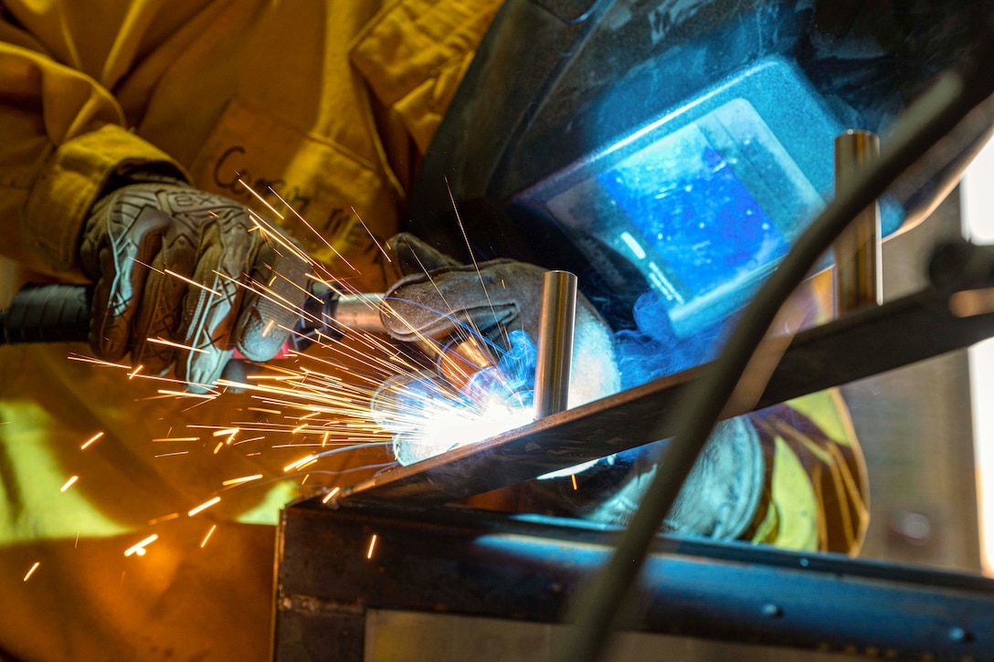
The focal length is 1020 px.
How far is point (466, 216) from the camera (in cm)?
69.7
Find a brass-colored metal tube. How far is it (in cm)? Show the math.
Position in the image: (859, 233)
Edges: (855, 131), (857, 309)
Span in pixels = √((857 - 855)² + (309 - 131)²) = 178 px
Physical span ≈ 7.3 cm
Depth = focal length · physical span / span in pixels = 1020 · 7.3 / 178 = 41.8 cm
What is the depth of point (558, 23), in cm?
68.4
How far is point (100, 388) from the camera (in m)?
0.75
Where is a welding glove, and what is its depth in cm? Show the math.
Position in the image: (490, 309)
Edges: (391, 264), (613, 359)
Span in pixels = √((613 - 391)² + (359 - 264)²) = 241 px
Physical span ≈ 14.0 cm
Depth = focal length · physical span / span in pixels = 1020 · 14.0 / 241 = 59.3 cm
